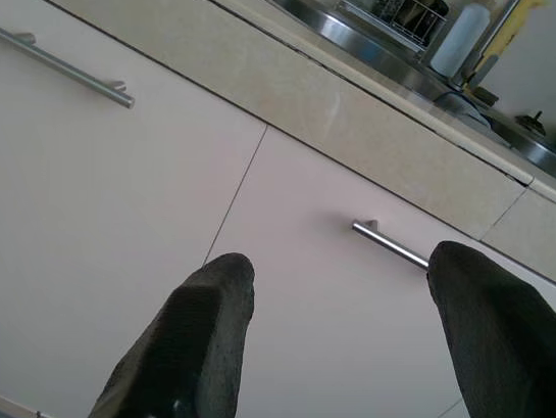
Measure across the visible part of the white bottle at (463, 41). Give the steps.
Physical size ≈ 5.4 cm
Endpoints: (449, 31), (472, 47)
Apparent size = sqrt((472 - 449)^2 + (47 - 31)^2) = 28 px
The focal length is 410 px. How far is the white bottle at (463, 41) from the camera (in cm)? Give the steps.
Distance from the camera = focal length * physical size / apparent size = 410 * 5.4 / 28 = 79.1 cm
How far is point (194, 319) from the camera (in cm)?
6.6
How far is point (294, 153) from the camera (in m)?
0.41
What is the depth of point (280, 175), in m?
0.42
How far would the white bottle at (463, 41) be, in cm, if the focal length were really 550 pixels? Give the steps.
Distance from the camera = focal length * physical size / apparent size = 550 * 5.4 / 28 = 106.1 cm
